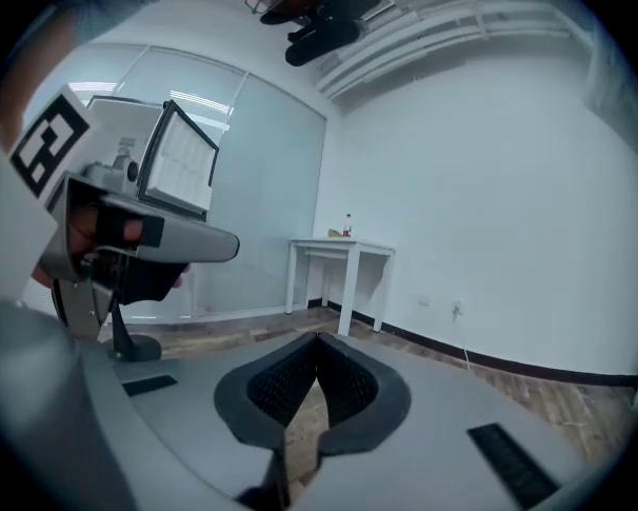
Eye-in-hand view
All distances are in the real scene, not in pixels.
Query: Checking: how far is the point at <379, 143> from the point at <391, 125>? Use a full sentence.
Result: The point at <391, 125> lies at a distance from the point at <379, 143> of about 23.6 cm.
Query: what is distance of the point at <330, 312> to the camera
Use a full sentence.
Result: Measured from the camera, the point at <330, 312> is 172.8 cm away.
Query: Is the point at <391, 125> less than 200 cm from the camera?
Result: Yes.
